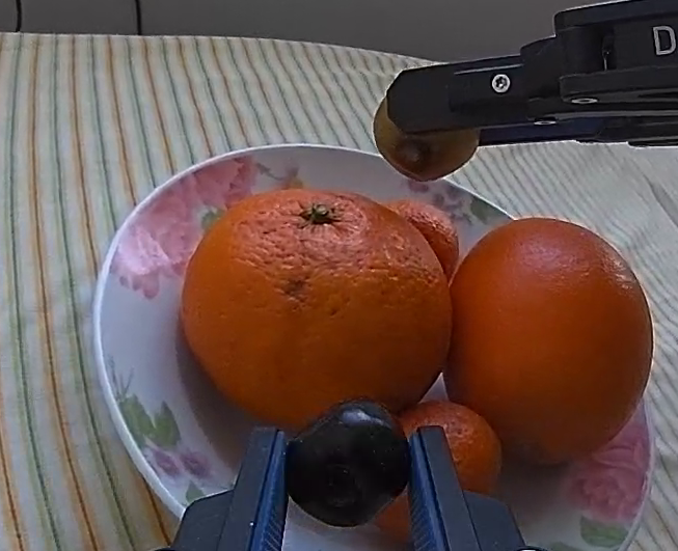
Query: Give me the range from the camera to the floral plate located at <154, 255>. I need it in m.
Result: It's about 0.182 m away.
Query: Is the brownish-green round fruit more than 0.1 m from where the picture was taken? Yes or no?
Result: yes
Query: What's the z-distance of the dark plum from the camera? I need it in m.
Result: The depth is 0.113 m.
